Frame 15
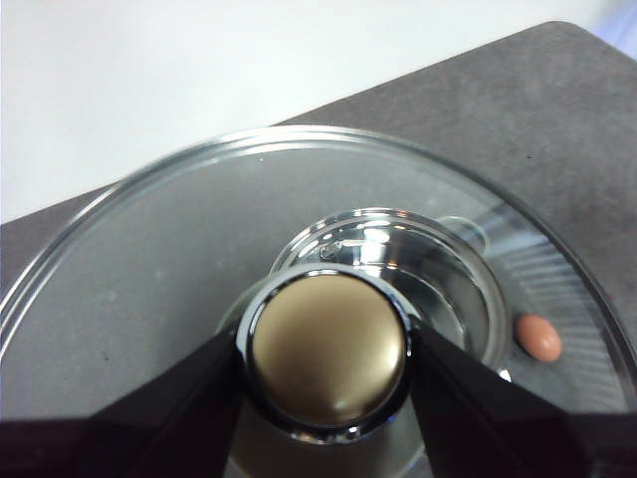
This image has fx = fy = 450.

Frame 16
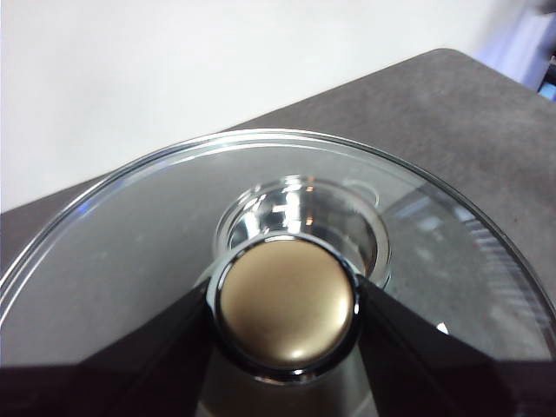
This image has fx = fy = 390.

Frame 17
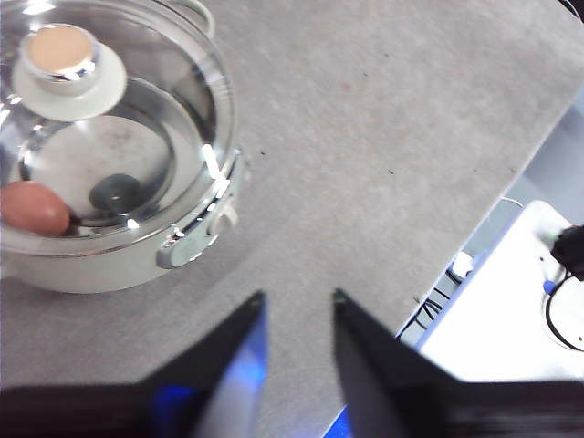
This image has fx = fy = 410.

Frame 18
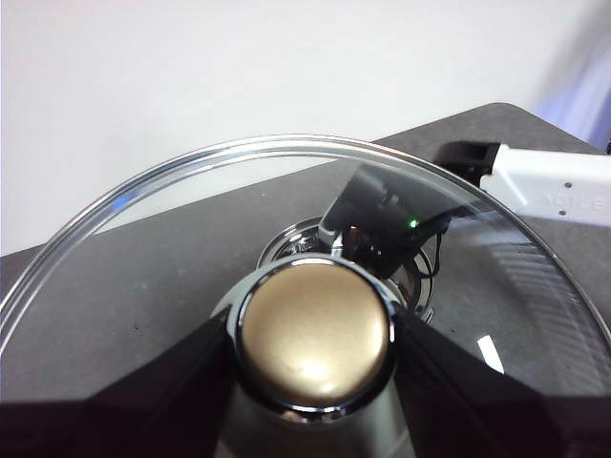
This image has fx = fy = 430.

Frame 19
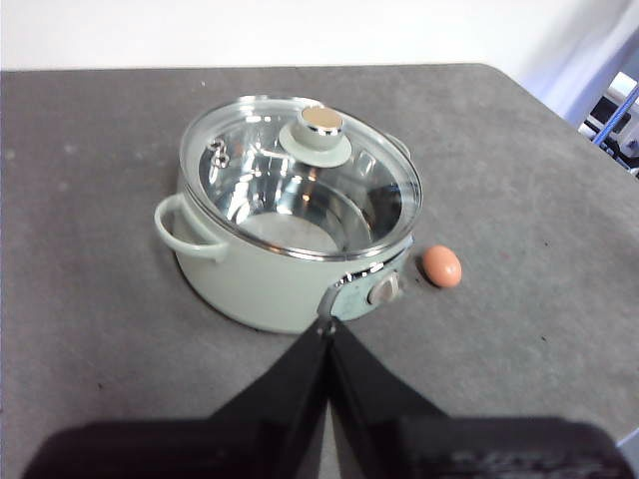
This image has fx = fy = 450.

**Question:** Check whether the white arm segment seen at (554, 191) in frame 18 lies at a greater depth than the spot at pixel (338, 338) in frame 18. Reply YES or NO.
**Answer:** YES

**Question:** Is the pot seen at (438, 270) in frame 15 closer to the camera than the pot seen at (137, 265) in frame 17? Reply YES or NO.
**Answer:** NO

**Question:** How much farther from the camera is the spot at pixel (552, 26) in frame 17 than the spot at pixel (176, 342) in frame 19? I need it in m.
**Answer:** 0.258 m

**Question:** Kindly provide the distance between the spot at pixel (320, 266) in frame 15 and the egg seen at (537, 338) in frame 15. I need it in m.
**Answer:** ~0.485 m

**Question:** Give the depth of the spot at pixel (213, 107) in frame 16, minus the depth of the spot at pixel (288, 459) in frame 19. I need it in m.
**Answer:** 0.790 m

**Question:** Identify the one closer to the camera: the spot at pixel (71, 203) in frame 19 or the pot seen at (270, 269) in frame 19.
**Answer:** The pot seen at (270, 269) in frame 19

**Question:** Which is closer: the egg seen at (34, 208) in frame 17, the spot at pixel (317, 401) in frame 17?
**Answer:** The egg seen at (34, 208) in frame 17

